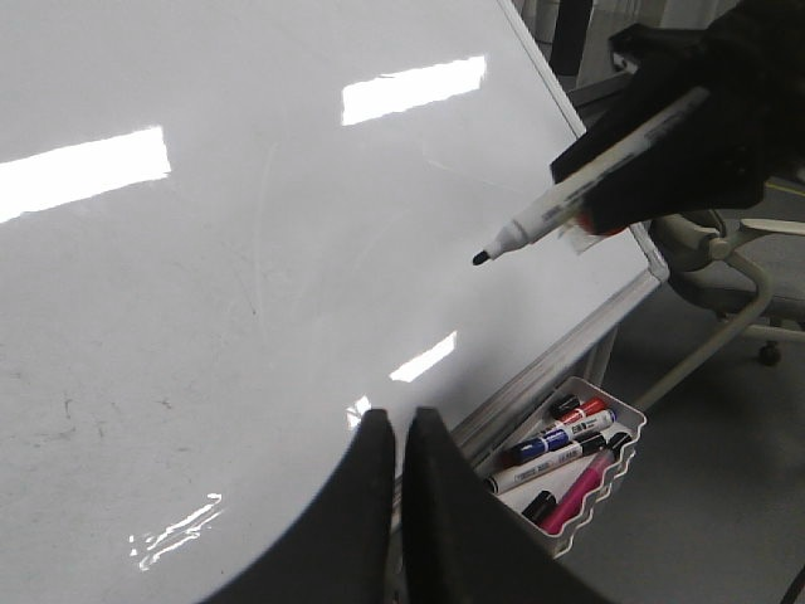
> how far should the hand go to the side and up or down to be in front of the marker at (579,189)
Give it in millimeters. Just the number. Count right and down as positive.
(76, -15)
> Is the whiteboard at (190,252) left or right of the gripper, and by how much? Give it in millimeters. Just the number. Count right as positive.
-96
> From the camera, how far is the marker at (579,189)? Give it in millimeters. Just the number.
259
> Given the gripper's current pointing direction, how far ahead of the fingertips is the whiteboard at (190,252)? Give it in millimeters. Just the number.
179
